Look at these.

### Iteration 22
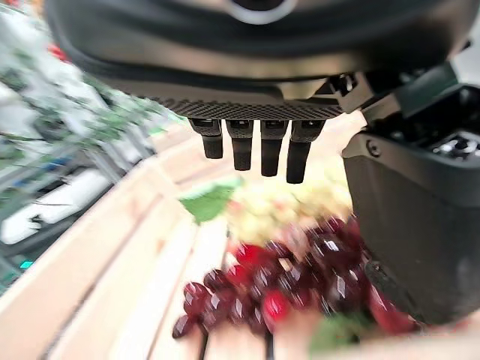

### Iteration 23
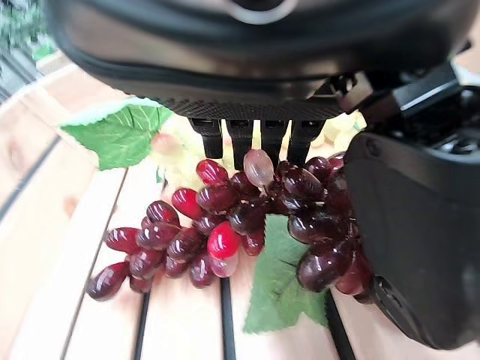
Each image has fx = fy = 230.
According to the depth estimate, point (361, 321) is 12.5 cm from the camera.
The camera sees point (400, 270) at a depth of 6.9 cm.
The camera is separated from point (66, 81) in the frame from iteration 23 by 27.7 cm.
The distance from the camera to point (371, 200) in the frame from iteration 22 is 7.0 cm.
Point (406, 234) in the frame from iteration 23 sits 6.0 cm from the camera.
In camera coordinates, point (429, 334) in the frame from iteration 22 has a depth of 14.3 cm.
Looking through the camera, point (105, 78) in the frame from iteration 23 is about 5.5 cm away.
